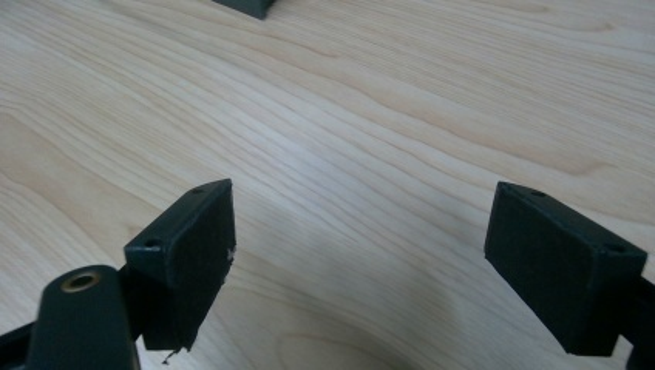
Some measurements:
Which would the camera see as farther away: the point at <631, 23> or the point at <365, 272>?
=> point at <631, 23>
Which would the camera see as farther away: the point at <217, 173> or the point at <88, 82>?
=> point at <88, 82>
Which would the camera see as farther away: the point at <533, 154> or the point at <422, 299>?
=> point at <533, 154>
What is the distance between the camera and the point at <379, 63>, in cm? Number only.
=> 18
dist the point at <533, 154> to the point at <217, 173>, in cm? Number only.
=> 14
